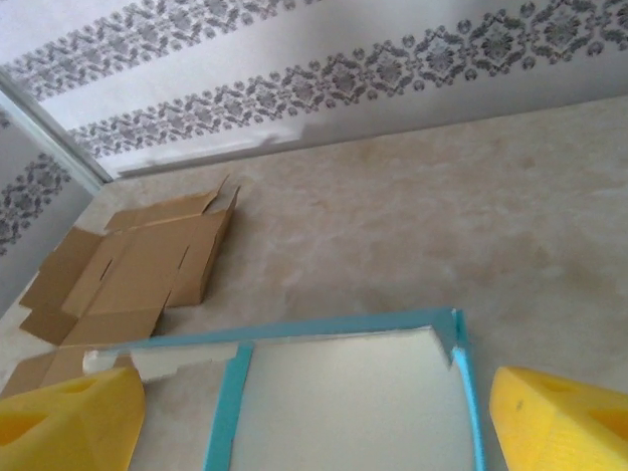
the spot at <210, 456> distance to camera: 12 inches
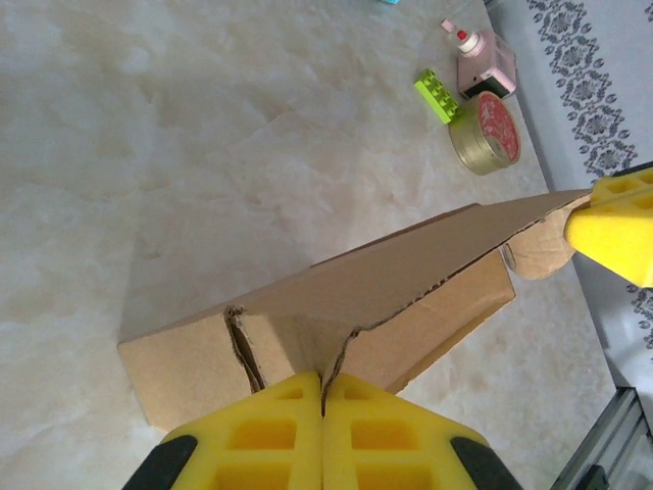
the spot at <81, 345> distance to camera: 9 inches
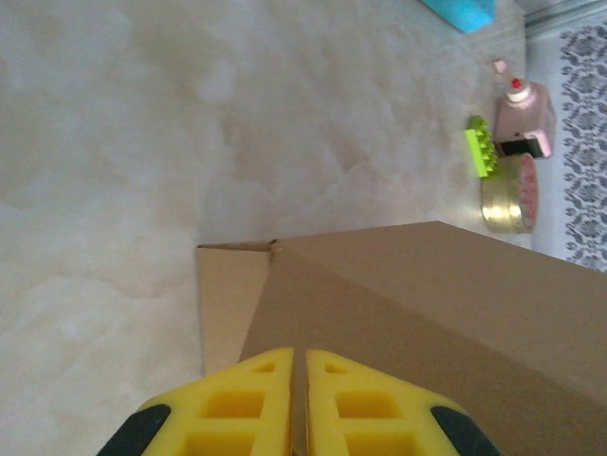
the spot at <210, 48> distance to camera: 7 inches
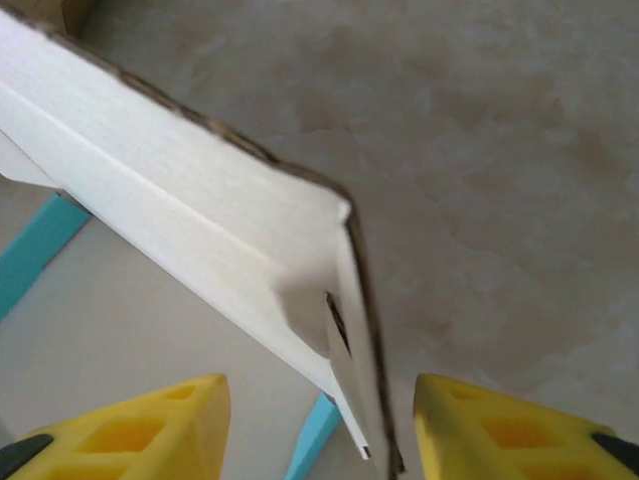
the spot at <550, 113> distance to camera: 9 inches
